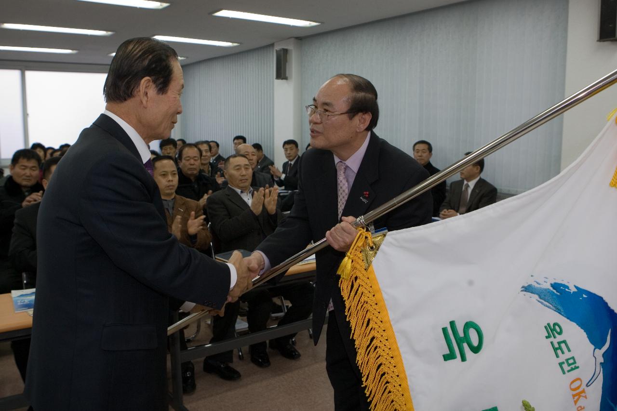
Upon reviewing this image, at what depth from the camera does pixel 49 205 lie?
1.30 metres

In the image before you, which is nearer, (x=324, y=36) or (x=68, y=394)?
(x=68, y=394)

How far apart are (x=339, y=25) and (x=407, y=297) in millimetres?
6397

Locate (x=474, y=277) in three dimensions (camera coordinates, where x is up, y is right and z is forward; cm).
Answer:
(-19, 43, 137)

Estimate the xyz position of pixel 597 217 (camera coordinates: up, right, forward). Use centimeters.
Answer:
(-3, 76, 139)

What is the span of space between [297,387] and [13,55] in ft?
34.5

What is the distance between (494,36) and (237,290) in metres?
4.78

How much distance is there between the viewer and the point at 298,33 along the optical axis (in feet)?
25.5

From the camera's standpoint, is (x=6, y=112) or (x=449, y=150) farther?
(x=6, y=112)

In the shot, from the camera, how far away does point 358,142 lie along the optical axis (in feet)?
6.06

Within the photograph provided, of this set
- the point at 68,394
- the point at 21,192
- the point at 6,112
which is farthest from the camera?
the point at 6,112

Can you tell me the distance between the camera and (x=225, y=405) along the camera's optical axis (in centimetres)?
285

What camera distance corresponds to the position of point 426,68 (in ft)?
20.5

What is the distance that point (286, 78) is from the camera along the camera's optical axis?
27.7 ft

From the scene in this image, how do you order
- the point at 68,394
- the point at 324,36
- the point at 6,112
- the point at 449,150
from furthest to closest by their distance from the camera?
1. the point at 6,112
2. the point at 324,36
3. the point at 449,150
4. the point at 68,394

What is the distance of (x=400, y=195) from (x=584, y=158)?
502 mm

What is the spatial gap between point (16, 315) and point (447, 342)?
5.86ft

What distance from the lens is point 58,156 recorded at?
4.05 metres

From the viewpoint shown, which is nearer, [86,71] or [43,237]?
[43,237]

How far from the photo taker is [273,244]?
200 centimetres

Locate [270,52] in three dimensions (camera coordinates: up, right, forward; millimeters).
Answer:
(2607, -646, 9016)

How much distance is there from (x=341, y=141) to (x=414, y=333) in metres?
0.73

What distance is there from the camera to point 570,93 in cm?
469
